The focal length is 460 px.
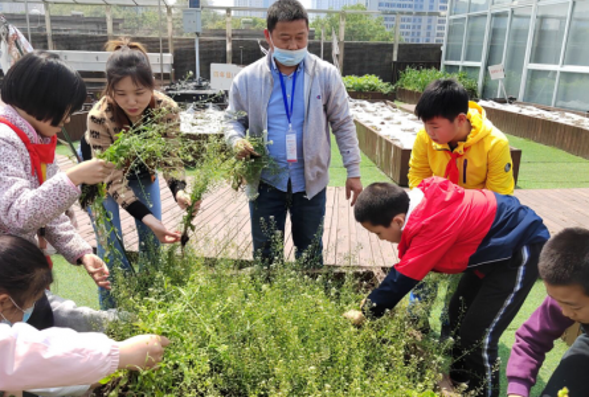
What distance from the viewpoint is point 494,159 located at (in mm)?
2497

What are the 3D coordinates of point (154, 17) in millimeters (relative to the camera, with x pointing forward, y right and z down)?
(19237, -5969, -7687)

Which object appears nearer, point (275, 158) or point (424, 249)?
point (424, 249)

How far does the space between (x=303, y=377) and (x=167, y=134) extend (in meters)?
1.38

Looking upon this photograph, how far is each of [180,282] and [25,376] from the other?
0.96 metres

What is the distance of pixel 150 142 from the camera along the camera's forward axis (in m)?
1.77

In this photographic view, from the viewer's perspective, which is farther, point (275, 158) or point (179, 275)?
point (275, 158)

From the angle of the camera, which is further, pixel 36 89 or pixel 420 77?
pixel 420 77

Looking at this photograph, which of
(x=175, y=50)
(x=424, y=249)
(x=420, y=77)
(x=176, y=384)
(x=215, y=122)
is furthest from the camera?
(x=175, y=50)

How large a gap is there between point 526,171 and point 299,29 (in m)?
4.96

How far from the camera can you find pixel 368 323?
180cm

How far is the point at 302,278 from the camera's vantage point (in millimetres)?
2251

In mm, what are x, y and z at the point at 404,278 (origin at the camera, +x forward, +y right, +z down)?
(1851, 437, 318)

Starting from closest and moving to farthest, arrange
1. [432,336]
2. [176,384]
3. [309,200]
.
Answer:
[176,384]
[432,336]
[309,200]

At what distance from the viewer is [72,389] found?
1.82 m

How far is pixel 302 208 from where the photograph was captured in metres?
2.66

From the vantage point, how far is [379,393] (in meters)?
1.42

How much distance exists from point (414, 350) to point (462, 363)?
356 millimetres

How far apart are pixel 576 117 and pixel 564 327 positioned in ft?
26.1

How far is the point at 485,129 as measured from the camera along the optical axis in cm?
249

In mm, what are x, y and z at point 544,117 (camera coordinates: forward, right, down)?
(8242, 4470, -1460)

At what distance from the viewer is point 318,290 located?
1.96m

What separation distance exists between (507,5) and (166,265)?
12.5 m
